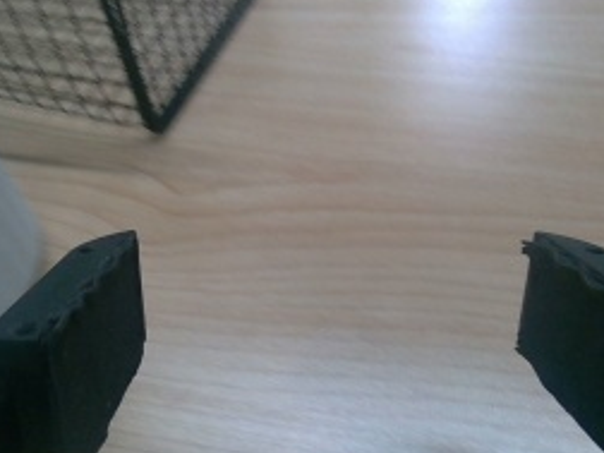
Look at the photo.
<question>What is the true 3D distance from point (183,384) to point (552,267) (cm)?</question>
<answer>10.4cm</answer>
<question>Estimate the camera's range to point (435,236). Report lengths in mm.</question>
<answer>177mm</answer>
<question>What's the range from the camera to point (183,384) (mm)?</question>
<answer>147mm</answer>
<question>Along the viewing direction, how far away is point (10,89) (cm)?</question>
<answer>24.7cm</answer>
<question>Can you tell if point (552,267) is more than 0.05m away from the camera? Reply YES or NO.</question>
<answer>YES</answer>
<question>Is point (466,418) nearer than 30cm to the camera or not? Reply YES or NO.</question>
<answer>YES</answer>
